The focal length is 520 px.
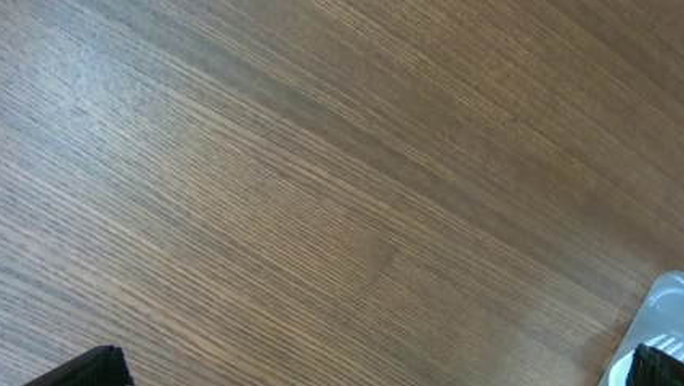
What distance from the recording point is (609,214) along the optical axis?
31.2 cm

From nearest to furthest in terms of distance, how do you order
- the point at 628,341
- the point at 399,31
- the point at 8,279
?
the point at 8,279 < the point at 399,31 < the point at 628,341

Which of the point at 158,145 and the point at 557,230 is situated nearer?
the point at 158,145

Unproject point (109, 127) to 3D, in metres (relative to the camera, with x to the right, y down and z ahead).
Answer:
(-0.111, -0.031, 0.258)

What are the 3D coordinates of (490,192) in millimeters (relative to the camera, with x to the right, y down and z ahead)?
(86, 0, 296)

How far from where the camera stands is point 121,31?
259 millimetres

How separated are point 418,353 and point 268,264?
0.096 meters

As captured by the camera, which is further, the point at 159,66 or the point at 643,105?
the point at 643,105

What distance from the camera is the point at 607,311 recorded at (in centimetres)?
31.1

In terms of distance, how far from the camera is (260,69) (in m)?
0.271

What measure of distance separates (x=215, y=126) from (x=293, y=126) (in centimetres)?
3.8

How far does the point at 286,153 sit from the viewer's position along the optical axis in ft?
0.899

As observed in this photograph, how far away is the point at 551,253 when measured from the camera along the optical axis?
30.4 cm

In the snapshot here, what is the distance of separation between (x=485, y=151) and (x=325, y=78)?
0.330 ft

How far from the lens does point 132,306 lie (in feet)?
0.850

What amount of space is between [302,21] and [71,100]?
11.8cm

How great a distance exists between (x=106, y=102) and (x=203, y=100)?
1.74 inches

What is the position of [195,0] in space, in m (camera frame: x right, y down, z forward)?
(-0.073, -0.096, 0.265)

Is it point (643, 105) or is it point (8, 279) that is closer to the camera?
point (8, 279)

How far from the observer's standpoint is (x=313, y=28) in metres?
0.277

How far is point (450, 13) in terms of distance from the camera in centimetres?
29.2

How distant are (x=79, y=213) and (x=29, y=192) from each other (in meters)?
0.023

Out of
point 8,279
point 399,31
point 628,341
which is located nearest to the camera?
point 8,279
